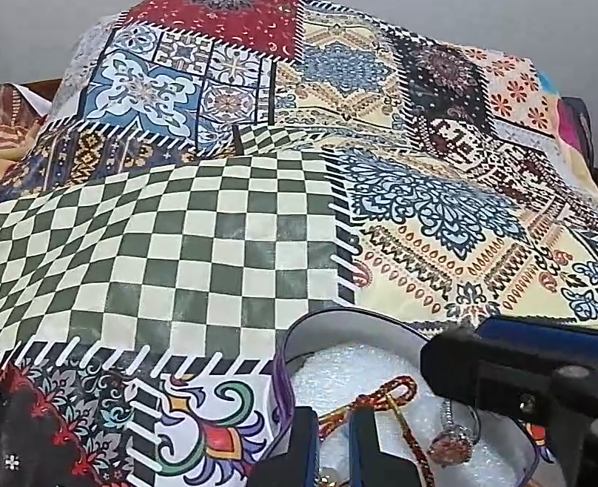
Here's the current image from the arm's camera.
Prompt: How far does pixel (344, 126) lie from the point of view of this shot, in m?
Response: Depth: 0.506 m.

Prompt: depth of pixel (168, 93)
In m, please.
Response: 0.475 m from the camera.

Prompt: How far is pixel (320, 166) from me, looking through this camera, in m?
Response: Pixel (320, 166) sits about 0.269 m away.

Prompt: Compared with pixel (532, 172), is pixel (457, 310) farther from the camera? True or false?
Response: False

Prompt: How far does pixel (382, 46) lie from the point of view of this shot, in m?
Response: I'd estimate 0.632 m.

